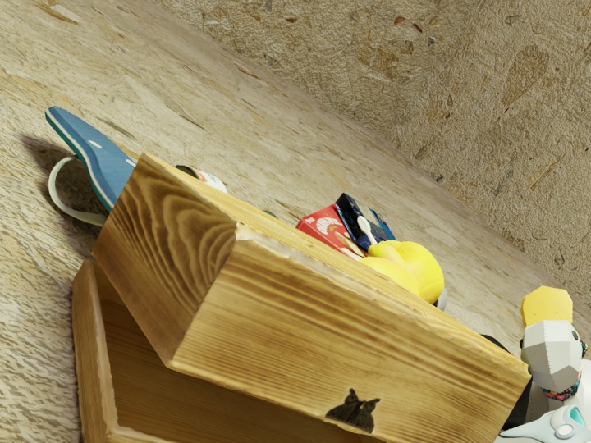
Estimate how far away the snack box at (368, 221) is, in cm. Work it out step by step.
Edges: (343, 193), (376, 243)
True size ≈ 9.1 cm
Size in pixels = sqrt((376 - 343)^2 + (243 - 193)^2) = 60 px
Focal length ≈ 750 px
Distance = focal length * true size / size in pixels = 750 * 9.1 / 60 = 113.8 cm
